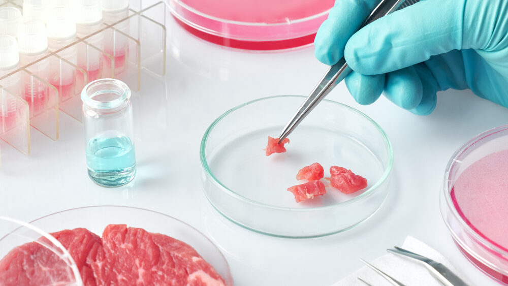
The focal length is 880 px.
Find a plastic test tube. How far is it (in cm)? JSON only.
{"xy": [40, 69], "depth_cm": 46.8}
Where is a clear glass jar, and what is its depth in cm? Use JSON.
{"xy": [108, 132], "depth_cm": 44.4}
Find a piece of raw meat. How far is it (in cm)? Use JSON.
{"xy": [346, 180], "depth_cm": 43.9}
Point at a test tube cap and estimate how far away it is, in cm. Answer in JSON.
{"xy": [32, 38], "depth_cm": 46.8}
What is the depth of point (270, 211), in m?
0.41
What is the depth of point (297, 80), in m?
0.52
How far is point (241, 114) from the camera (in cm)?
47.7
